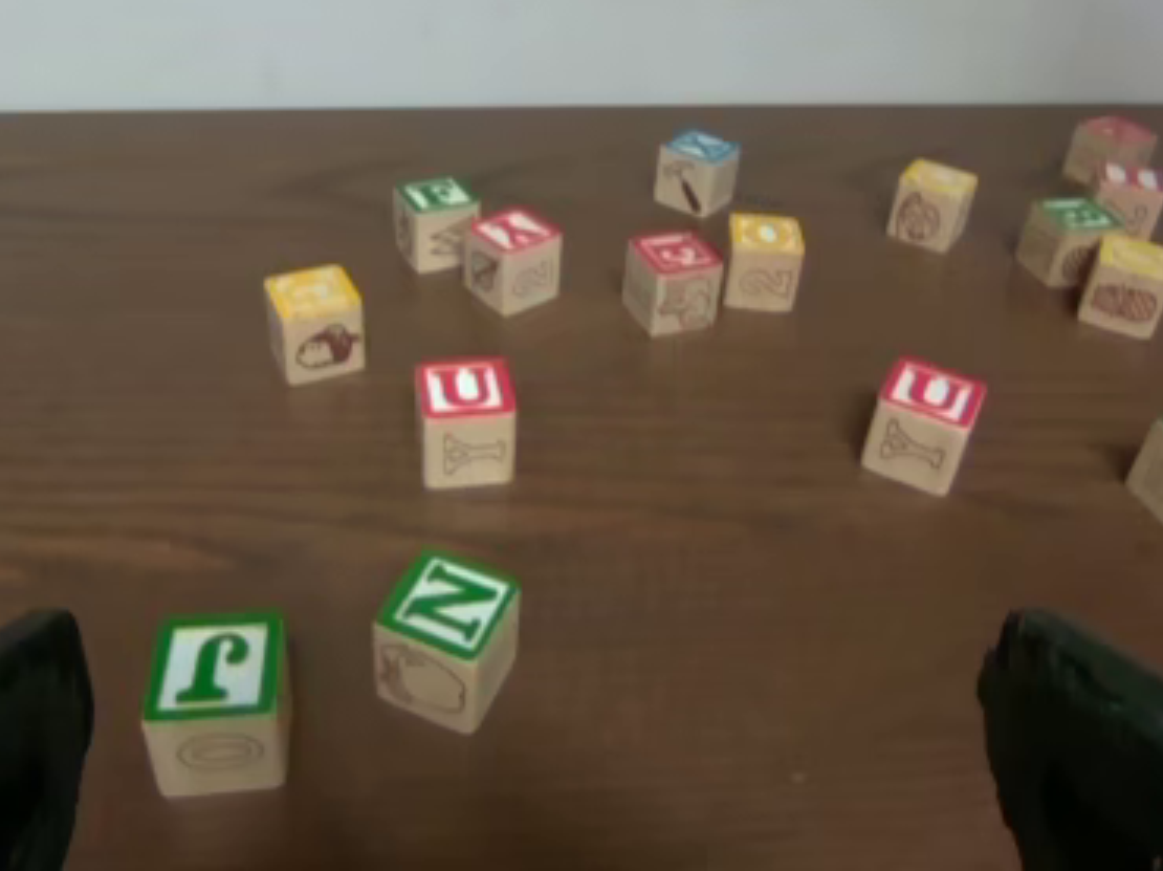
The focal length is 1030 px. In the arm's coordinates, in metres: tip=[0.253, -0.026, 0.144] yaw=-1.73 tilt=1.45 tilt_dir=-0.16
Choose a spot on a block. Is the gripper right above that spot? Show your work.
Block: at (447, 624)
Where the gripper would land: below the picture
Offset right in the picture ~ -0.013 m
Offset up in the picture ~ 0.109 m
Picture right, in the arm's axes = (cos(yaw), sin(yaw)) = (cos(-1.73), sin(-1.73)) = (-0.159, -0.987)
Picture up, in the arm's axes = (-sin(yaw), cos(yaw)) = (0.987, -0.159)
Move = offset right * picture right + offset up * picture up = -0.013 * (-0.159, -0.987) + 0.109 * (0.987, -0.159) = (0.110, -0.005) m
New position = tip + move = (0.253, -0.026) + (0.110, -0.005) = (0.363, -0.031) m
Length of the move = sqrt(0.110**2 + (-0.005)**2) = 0.110 m
Lined up (within 0.02 m)? 0.110 >= 0.02, so no
